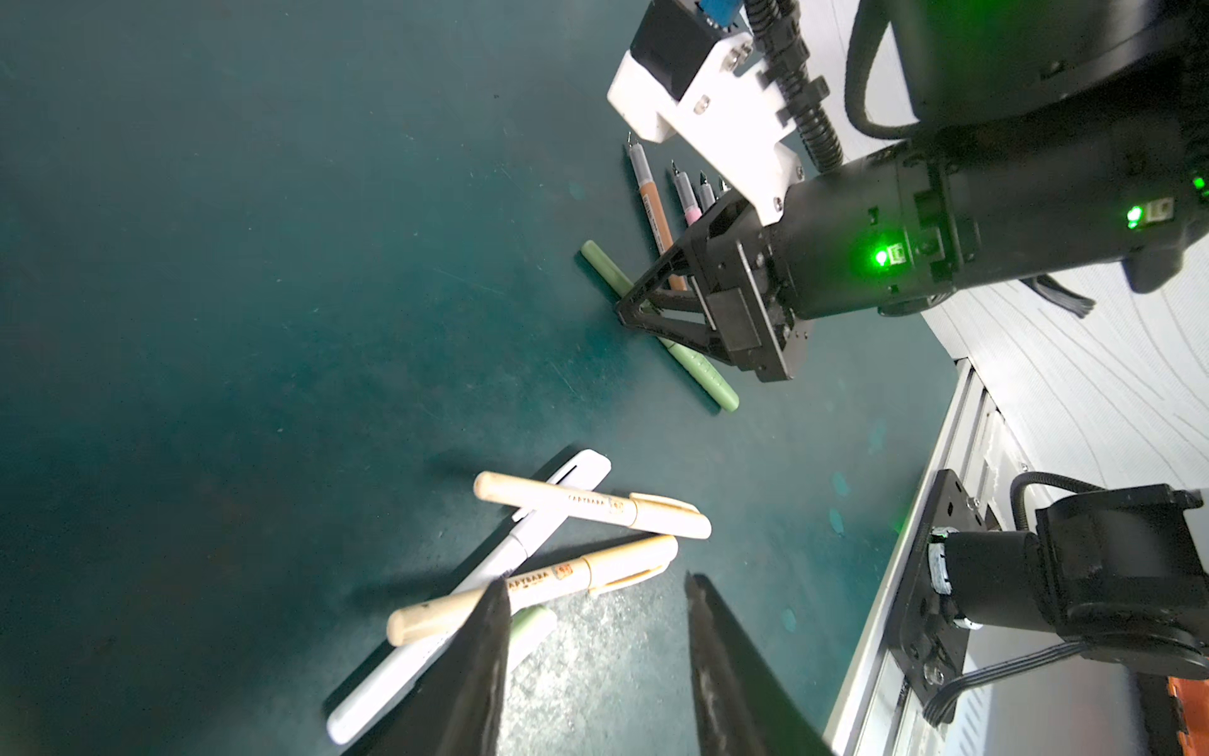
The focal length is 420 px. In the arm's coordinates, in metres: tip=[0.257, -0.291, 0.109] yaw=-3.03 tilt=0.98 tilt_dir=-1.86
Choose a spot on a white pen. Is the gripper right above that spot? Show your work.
White pen: at (388, 683)
Where the gripper would land: (473, 586)
Offset right in the picture ≈ -0.026 m
Offset up in the picture ≈ -0.027 m
Picture right, in the arm's axes = (cos(yaw), sin(yaw)) = (cos(-3.03), sin(-3.03)) = (-0.994, -0.111)
Picture up, in the arm's axes = (-sin(yaw), cos(yaw)) = (0.111, -0.994)
Move = offset right × picture right + offset up × picture up = -0.026 × (-0.994, -0.111) + (-0.027) × (0.111, -0.994) = (0.023, 0.030) m
Target = tip + move = (0.257, -0.291) + (0.023, 0.030) = (0.280, -0.261) m
Distance to move = √(0.023² + 0.030²) = 0.038 m
Lined up (within 0.02 m)? 0.038 ≥ 0.02, so no
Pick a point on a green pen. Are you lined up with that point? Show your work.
Green pen: at (728, 395)
Where the gripper would land: (473, 586)
Offset right in the picture ≈ 0.155 m
Offset up in the picture ≈ 0.100 m
Picture right, in the arm's axes = (cos(yaw), sin(yaw)) = (cos(-3.03), sin(-3.03)) = (-0.994, -0.111)
Picture up, in the arm's axes = (-sin(yaw), cos(yaw)) = (0.111, -0.994)
Move = offset right × picture right + offset up × picture up = 0.155 × (-0.994, -0.111) + 0.100 × (0.111, -0.994) = (-0.143, -0.117) m
Target = tip + move = (0.257, -0.291) + (-0.143, -0.117) = (0.114, -0.408) m
Distance to move = √((-0.143)² + (-0.117)²) = 0.185 m
Lined up (within 0.02 m)? 0.185 ≥ 0.02, so no
